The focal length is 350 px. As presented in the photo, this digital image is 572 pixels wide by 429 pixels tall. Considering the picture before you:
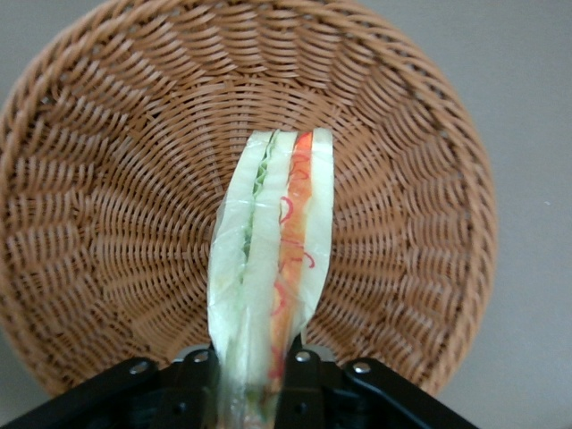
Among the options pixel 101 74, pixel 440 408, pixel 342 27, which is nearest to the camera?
pixel 440 408

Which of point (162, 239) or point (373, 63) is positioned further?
point (162, 239)

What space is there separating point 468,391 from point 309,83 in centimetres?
25.7

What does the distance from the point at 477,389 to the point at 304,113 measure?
0.803 feet

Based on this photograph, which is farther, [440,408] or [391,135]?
[391,135]

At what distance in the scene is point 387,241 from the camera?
23.3cm

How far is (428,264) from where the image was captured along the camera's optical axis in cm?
22.0

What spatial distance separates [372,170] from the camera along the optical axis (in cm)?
22.8

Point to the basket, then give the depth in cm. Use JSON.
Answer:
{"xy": [107, 232], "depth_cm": 23.8}

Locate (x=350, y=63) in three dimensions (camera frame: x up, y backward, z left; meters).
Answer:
(0.086, -0.190, -0.034)

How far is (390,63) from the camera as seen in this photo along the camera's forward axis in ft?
0.583

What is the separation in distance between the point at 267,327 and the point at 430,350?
12.8 cm

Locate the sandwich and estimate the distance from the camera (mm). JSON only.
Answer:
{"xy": [272, 268], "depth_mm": 142}

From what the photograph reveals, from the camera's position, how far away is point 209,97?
0.223 metres

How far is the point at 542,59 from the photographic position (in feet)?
0.736

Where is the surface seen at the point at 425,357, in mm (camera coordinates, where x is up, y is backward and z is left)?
(-84, -209, -83)

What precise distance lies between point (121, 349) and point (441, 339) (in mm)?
213

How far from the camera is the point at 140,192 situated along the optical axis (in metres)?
0.233

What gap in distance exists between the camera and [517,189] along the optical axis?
239 mm
